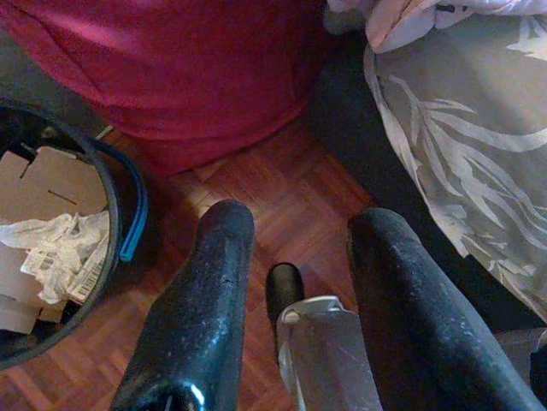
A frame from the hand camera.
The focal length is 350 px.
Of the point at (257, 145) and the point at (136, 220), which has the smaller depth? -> point at (136, 220)
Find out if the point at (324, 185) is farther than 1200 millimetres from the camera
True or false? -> false
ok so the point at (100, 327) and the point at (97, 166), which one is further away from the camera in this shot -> point at (100, 327)
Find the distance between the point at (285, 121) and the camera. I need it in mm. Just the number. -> 648
